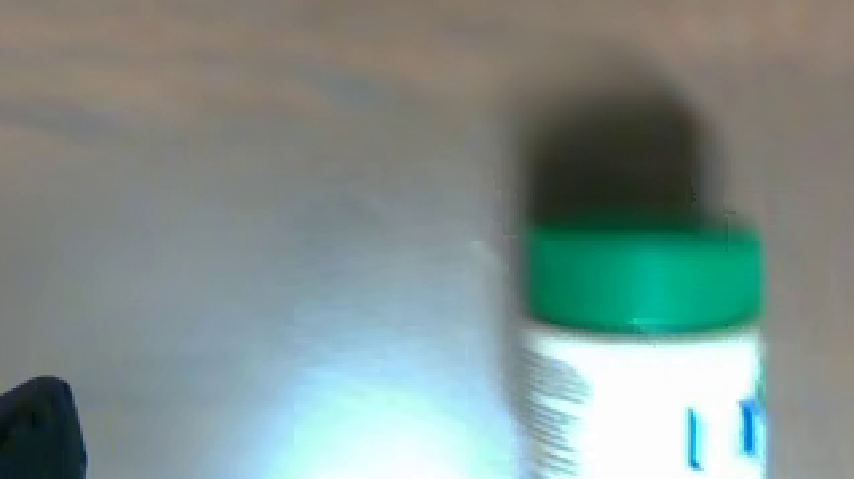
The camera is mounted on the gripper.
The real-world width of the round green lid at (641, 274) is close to 0.026 metres.
